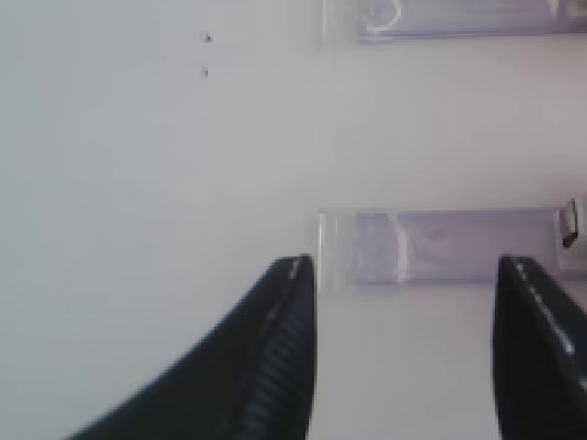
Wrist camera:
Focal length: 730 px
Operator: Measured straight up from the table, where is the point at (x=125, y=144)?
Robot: 0.000 metres.
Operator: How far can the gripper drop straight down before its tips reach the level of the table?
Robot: 0.205 metres.
